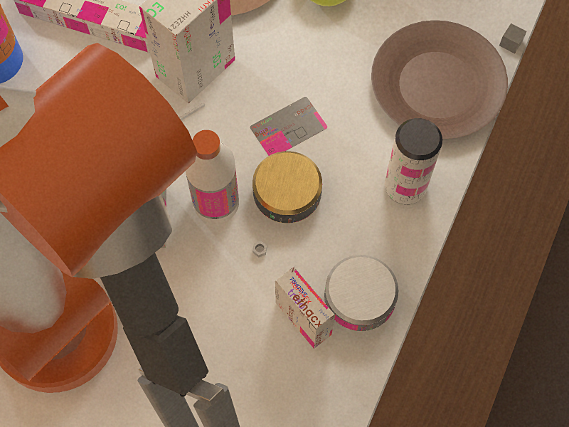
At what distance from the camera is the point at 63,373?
1.064 metres

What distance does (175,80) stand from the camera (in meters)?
1.205

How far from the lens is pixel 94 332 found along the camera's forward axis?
1.082 metres

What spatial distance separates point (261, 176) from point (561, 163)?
41.28 inches

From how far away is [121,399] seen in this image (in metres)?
1.088

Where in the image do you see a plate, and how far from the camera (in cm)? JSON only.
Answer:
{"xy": [440, 77], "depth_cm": 124.6}

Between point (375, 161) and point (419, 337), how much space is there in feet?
2.435

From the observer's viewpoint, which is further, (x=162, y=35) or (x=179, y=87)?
(x=179, y=87)

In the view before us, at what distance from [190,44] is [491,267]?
0.996 meters

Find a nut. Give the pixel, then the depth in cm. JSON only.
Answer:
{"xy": [259, 253], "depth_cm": 114.7}

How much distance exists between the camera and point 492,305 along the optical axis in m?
1.887

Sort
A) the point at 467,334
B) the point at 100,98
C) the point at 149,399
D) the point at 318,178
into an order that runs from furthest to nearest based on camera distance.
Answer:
the point at 467,334 → the point at 318,178 → the point at 149,399 → the point at 100,98

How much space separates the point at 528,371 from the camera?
5.047ft

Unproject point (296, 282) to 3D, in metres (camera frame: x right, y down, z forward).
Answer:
(0.014, 0.076, 1.054)

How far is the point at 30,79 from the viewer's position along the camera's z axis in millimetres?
1249

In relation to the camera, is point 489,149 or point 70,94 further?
point 489,149

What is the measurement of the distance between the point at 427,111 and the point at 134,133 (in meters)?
0.682

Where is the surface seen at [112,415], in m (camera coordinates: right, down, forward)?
(-0.196, 0.229, 1.081)

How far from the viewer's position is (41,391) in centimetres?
108.2
